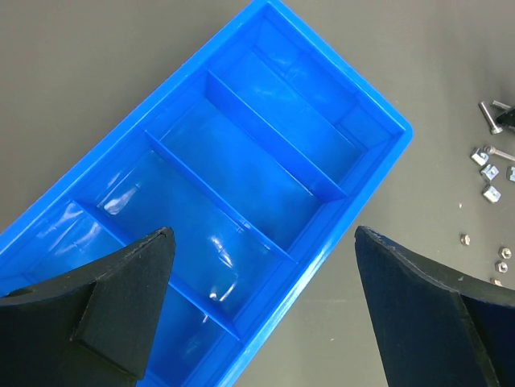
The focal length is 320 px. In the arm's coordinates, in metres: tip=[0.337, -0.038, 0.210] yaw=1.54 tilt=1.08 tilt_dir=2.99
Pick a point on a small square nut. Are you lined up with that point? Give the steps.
Small square nut: pixel (492, 195)
Where the gripper would land if lowered straight down: (225, 247)
Error right in the picture ≈ 0.352 m
Error up in the picture ≈ 0.070 m
Picture right, in the arm's axes = (cos(yaw), sin(yaw)) = (cos(1.54), sin(1.54)) = (0.031, 1.000)
Picture up, in the arm's axes = (-sin(yaw), cos(yaw)) = (-1.000, 0.031)
Move = error right × picture right + error up × picture up = 0.352 × (0.031, 1.000) + 0.070 × (-1.000, 0.031) = (-0.059, 0.354) m
New position = tip + move = (0.337, -0.038) + (-0.059, 0.354) = (0.278, 0.316) m
Length of the move = √((-0.059)² + 0.354²) = 0.359 m
Lined up (within 0.02 m)? 0.359 ≥ 0.02, so no
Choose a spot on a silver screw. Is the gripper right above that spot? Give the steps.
Silver screw: pixel (496, 129)
Where the gripper would land if lowered straight down: (225, 247)
Error right in the picture ≈ 0.366 m
Error up in the picture ≈ 0.161 m
Picture right, in the arm's axes = (cos(yaw), sin(yaw)) = (cos(1.54), sin(1.54)) = (0.031, 1.000)
Picture up, in the arm's axes = (-sin(yaw), cos(yaw)) = (-1.000, 0.031)
Move = error right × picture right + error up × picture up = 0.366 × (0.031, 1.000) + 0.161 × (-1.000, 0.031) = (-0.150, 0.371) m
New position = tip + move = (0.337, -0.038) + (-0.150, 0.371) = (0.187, 0.333) m
Length of the move = √((-0.150)² + 0.371²) = 0.400 m
Lined up (within 0.02 m)? 0.400 ≥ 0.02, so no
